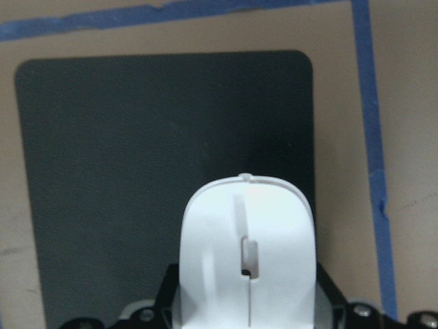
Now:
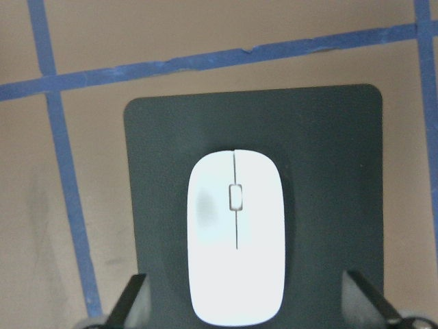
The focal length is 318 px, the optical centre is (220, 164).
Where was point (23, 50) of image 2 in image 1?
out of view
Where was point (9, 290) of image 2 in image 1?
out of view
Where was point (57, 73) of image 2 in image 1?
out of view
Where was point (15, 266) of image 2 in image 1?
out of view
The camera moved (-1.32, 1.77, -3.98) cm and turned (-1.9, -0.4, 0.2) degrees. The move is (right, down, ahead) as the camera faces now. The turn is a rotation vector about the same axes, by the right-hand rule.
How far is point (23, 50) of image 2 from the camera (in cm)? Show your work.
In image 1: out of view, so can't triangulate
Estimated depth ≈ 20.7 cm
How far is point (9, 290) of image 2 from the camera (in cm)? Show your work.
In image 1: out of view, so can't triangulate
Estimated depth ≈ 22.8 cm
